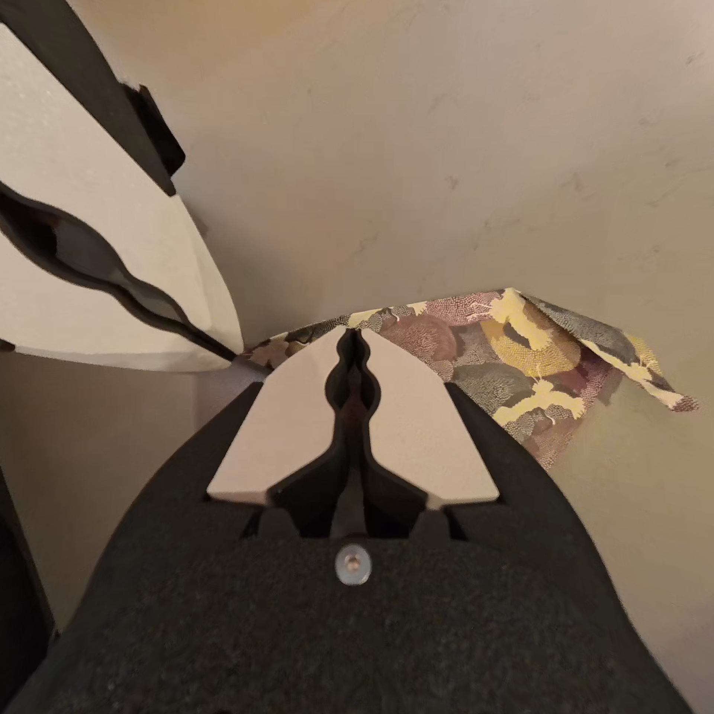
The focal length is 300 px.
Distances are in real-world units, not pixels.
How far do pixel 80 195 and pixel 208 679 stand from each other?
0.343 feet

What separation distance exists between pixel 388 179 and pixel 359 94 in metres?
0.052

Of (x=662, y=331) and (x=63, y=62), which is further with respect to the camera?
(x=662, y=331)

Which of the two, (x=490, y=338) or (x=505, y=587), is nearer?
(x=505, y=587)

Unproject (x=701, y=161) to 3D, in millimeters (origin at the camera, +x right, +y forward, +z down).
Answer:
(158, 138, -90)

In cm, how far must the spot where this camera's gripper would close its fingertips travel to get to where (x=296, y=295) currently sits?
3.8

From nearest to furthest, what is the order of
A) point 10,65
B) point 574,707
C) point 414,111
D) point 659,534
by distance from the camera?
1. point 574,707
2. point 10,65
3. point 659,534
4. point 414,111

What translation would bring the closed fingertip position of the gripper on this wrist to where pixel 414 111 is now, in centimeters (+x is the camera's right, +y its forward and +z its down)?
(3.0, 1.3, -11.7)

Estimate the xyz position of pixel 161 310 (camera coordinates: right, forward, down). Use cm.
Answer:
(-9.8, 14.9, -2.3)

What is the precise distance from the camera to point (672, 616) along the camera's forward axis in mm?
119

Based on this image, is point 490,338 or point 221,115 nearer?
point 490,338

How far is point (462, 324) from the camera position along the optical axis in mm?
141

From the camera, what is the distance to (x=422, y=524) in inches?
2.28

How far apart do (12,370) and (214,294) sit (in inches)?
6.08

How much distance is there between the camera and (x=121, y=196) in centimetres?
8.1

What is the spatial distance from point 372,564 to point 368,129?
0.617 ft

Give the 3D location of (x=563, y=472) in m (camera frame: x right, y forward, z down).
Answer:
(0.090, 0.130, 0.050)

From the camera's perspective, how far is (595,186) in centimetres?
14.2

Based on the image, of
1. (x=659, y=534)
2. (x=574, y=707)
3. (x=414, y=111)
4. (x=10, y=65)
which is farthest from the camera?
(x=414, y=111)

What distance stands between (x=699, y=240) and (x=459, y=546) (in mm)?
180

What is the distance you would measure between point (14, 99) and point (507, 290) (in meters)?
0.167

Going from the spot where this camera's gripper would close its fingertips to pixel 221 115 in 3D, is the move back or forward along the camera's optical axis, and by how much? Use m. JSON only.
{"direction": "forward", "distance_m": 0.025}

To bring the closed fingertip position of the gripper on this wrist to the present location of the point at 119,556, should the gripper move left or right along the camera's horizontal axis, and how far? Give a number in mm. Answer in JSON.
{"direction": "left", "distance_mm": 41}

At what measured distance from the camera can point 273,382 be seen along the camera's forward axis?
94 mm

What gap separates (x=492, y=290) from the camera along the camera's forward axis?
142 mm

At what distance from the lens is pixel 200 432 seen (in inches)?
3.01

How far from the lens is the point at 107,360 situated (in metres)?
0.091
